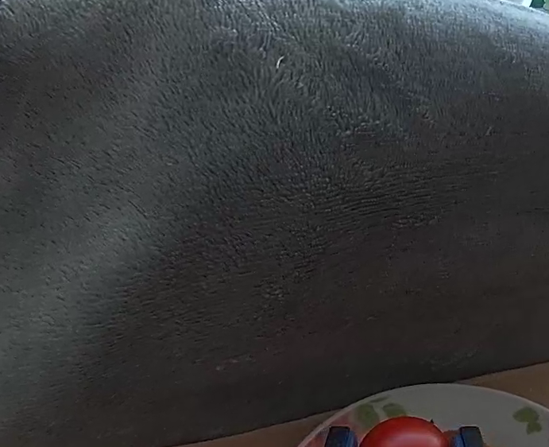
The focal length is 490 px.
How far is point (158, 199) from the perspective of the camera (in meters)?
0.12

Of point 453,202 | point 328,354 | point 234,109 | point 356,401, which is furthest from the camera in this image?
point 356,401

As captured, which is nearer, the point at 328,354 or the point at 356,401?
the point at 328,354

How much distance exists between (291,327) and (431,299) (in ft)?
0.18

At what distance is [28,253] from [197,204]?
0.05 metres

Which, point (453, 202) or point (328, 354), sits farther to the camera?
point (328, 354)

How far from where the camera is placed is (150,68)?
0.366 feet

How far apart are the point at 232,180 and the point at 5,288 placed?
0.07m

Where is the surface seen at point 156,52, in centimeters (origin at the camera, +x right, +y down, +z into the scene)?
(-3.0, -4.1, 11.1)

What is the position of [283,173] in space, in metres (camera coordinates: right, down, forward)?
(0.002, -0.012, 0.122)

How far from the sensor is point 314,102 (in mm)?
117

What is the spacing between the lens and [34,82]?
0.11 m

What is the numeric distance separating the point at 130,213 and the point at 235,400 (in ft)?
0.29

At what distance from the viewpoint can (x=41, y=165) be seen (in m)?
0.12

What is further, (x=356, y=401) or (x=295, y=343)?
(x=356, y=401)

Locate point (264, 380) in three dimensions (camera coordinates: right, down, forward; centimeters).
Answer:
(-0.5, 5.5, 17.0)

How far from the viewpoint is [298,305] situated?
148mm

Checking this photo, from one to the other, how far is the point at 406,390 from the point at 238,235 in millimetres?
123

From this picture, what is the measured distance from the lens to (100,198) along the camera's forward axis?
12.1 cm

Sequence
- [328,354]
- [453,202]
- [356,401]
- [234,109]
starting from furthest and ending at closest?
[356,401]
[328,354]
[453,202]
[234,109]

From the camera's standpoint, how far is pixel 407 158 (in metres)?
0.13

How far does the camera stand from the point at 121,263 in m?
0.12

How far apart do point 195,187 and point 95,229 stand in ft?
0.10
